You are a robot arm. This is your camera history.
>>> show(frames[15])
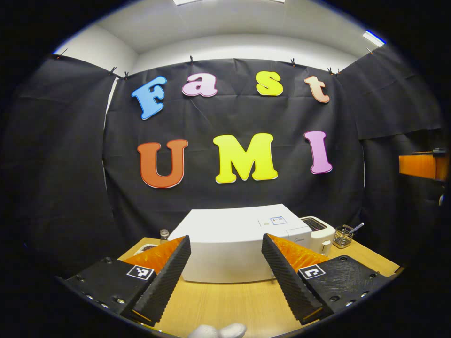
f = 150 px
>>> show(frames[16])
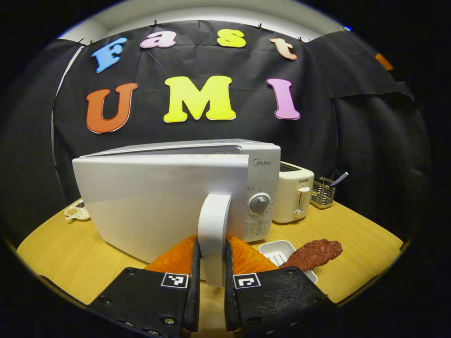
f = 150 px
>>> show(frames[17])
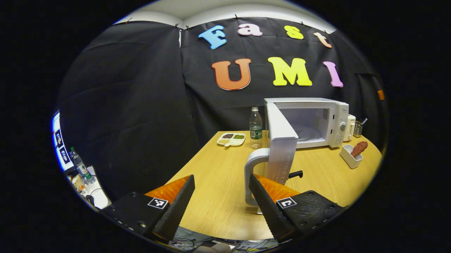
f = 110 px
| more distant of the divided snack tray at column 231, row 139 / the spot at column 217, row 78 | spot at column 217, row 78 |
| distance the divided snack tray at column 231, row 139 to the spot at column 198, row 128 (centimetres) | 37.8 |
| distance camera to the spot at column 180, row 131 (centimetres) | 79.3 |
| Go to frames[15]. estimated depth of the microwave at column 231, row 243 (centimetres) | 31.6 |
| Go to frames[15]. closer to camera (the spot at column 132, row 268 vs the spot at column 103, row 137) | spot at column 132, row 268 |
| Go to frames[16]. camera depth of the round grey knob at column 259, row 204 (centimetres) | 25.3 |
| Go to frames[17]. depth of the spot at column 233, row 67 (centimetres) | 73.3 |
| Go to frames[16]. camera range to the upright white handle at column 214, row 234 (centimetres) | 10.6 |
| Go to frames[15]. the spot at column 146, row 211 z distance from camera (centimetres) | 73.5 |
